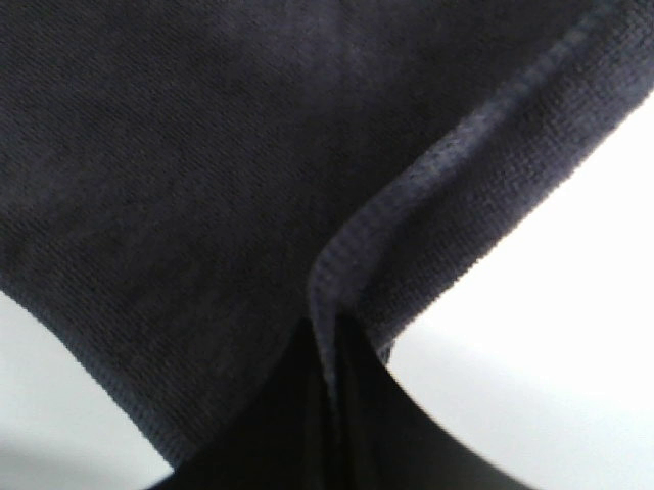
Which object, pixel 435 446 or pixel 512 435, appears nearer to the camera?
pixel 435 446

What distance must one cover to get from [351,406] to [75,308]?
0.08 metres

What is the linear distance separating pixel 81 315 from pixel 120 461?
11.8cm

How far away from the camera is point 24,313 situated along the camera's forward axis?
182 millimetres

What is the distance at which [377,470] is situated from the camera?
0.204 feet

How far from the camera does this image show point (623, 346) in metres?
0.23

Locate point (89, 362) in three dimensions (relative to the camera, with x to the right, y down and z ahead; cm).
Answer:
(-5.5, 3.3, 11.9)

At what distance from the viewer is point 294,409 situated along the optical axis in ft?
0.26

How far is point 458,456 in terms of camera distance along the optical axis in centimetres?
6.6

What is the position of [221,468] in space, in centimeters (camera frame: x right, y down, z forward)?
(-1.3, 3.0, 6.3)

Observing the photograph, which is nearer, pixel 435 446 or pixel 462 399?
pixel 435 446

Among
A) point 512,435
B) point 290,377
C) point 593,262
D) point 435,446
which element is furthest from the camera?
point 512,435

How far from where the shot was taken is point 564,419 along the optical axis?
237mm

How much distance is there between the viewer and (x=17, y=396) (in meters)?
0.19

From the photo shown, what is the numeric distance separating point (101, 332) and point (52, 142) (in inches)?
2.16

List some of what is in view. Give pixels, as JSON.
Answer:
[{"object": "towel", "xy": [203, 153]}]

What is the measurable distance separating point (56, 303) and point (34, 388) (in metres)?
0.09

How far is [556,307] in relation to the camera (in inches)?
8.52
